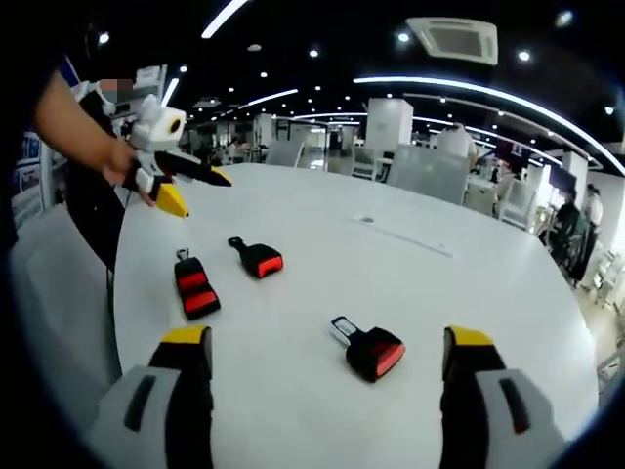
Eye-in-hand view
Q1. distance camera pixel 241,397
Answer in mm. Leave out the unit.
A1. 142

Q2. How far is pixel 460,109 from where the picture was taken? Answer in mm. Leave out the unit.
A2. 3801

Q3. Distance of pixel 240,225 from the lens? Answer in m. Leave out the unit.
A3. 0.492

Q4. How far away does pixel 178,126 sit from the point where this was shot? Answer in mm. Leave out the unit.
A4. 214

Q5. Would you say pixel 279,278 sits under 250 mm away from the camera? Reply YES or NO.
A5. NO.

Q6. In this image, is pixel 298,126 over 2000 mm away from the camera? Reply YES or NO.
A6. YES.

